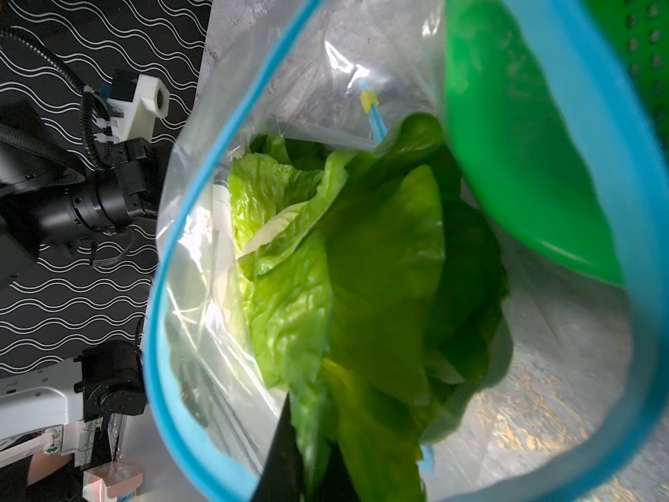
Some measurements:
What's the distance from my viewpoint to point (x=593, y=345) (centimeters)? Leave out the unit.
15.2

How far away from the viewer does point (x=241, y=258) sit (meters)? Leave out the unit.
0.112

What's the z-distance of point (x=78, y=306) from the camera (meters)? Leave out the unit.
0.561

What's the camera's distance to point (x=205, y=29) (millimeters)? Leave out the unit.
605

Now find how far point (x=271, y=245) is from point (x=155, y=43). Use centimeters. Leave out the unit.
69.2

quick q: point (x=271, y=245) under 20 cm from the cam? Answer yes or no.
Yes.

